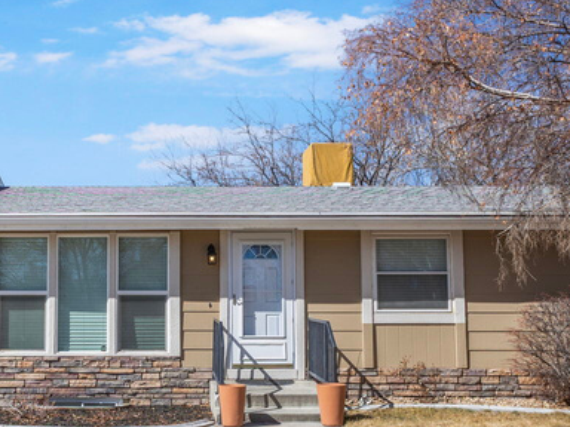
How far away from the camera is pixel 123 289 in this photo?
10747 mm

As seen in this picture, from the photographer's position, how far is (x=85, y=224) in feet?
34.4

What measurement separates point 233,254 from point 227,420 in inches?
104

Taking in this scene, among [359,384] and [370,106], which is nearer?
[370,106]

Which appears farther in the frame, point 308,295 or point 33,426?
point 308,295

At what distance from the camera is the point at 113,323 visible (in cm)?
1059

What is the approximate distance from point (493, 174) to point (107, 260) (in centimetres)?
481

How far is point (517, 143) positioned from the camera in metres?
9.04

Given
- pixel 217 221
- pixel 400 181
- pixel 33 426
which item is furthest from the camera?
pixel 400 181

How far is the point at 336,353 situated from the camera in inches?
397

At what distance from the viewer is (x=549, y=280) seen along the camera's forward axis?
37.6ft

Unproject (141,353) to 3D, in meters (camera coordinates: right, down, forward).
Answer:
(-1.84, 1.80, 10.59)

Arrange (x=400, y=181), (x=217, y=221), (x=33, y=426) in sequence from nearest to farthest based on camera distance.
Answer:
(x=33, y=426)
(x=217, y=221)
(x=400, y=181)

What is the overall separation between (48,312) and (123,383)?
135cm

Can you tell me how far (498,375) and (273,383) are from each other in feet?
9.49

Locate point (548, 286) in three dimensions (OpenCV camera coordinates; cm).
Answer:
(339, 99, 1143)

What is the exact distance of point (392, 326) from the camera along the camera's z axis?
11124 mm

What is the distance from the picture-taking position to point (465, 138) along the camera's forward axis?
29.0ft

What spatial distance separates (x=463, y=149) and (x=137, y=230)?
13.8 ft

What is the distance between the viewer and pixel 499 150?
913cm

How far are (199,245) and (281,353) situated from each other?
176 cm

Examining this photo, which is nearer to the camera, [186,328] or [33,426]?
[33,426]

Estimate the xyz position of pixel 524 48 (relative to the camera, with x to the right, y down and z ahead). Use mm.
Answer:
(2326, -1609, 8815)
